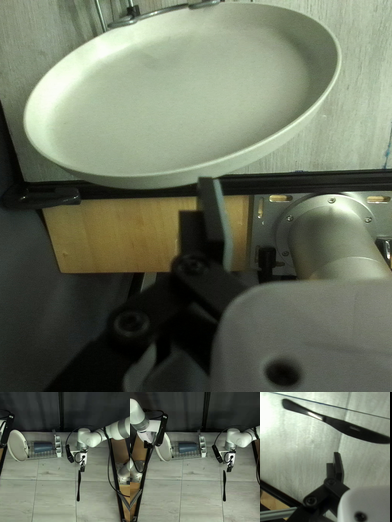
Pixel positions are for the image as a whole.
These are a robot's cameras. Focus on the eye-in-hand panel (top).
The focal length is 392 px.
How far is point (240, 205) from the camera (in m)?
0.518
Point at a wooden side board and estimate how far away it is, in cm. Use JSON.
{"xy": [122, 236], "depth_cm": 56.5}
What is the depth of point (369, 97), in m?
0.436
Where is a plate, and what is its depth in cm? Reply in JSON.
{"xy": [187, 95], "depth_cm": 33.7}
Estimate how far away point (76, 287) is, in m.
0.660
